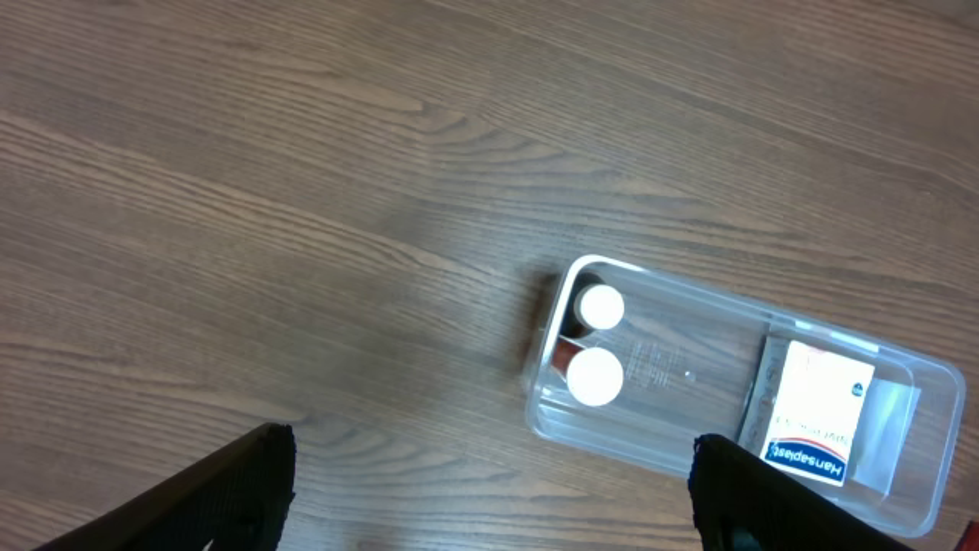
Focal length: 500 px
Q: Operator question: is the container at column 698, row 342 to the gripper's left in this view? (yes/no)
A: no
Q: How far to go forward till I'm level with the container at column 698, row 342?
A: 30.9 centimetres
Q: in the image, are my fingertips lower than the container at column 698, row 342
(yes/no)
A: yes
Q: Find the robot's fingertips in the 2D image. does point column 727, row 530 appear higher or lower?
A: lower
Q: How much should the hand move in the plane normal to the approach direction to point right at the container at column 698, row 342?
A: right 18.7 centimetres / down 17.9 centimetres
